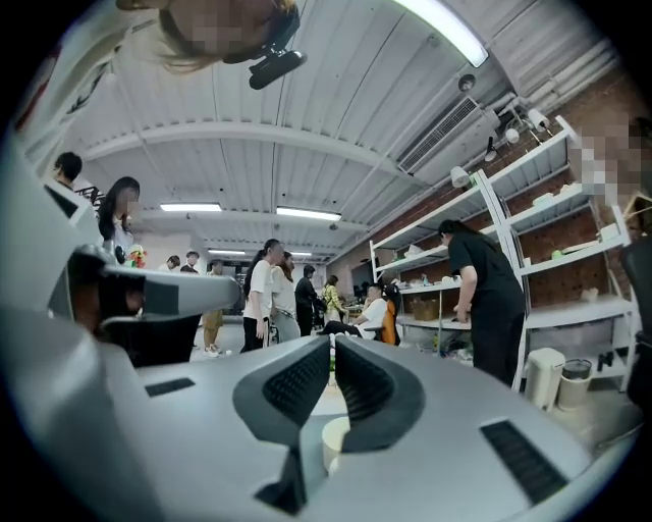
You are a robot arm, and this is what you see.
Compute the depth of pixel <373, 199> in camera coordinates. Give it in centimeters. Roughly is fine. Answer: 327 centimeters
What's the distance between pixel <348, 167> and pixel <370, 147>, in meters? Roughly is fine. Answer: 0.51 meters
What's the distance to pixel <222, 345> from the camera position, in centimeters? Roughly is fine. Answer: 308 centimeters
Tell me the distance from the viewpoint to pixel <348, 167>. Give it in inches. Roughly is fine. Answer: 93 inches
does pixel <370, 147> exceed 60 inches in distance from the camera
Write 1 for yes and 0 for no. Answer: 1
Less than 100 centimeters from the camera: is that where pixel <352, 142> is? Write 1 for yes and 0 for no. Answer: 0
